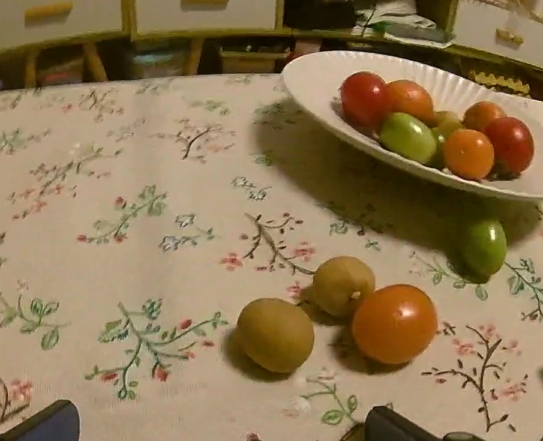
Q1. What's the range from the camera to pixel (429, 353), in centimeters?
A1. 17.2 centimeters

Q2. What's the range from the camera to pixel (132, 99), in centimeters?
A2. 33.7 centimeters

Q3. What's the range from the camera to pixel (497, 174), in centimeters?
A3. 26.4 centimeters

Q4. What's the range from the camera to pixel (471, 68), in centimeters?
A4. 134.6 centimeters

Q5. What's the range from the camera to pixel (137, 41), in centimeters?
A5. 109.5 centimeters

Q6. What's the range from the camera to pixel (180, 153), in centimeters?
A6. 27.1 centimeters

